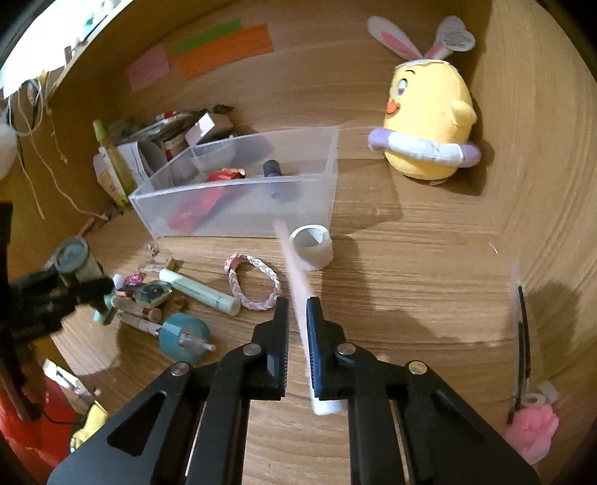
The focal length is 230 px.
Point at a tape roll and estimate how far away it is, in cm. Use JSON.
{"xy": [312, 241], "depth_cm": 21.7}
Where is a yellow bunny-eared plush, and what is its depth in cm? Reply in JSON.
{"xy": [434, 105], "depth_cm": 18.9}
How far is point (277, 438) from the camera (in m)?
0.110
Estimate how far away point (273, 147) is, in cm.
33.0
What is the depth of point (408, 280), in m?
0.181
